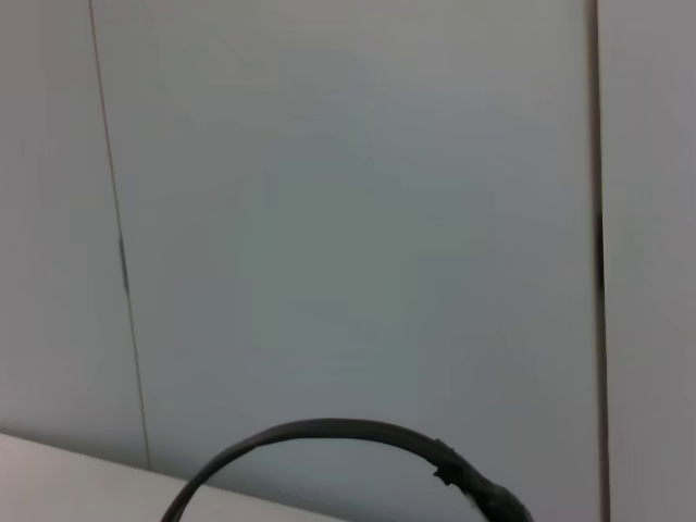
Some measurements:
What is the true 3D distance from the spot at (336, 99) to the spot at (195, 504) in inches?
Straight line: 12.9 in.
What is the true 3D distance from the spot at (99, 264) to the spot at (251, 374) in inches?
Straight line: 6.9 in.
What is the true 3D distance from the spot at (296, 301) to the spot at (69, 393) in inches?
Straight line: 11.5 in.
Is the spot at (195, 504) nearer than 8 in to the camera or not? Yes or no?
No
